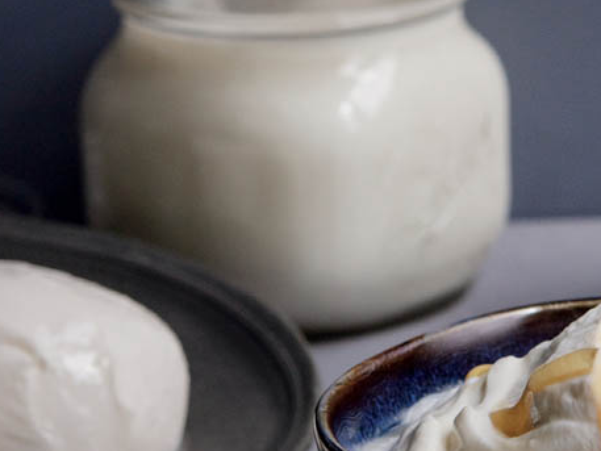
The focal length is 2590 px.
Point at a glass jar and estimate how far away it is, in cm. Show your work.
Location: (303, 113)
Endpoints: (122, 25), (508, 212)
Apparent span = √((508 − 122)² + (212 − 25)²) = 429 px
Actual span ≈ 10.0 cm
Depth = focal length × actual span / apparent span = 2590 × 10.0 / 429 = 60.4 cm
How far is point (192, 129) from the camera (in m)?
0.59
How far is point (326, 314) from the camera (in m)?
0.61
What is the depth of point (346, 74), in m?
0.59
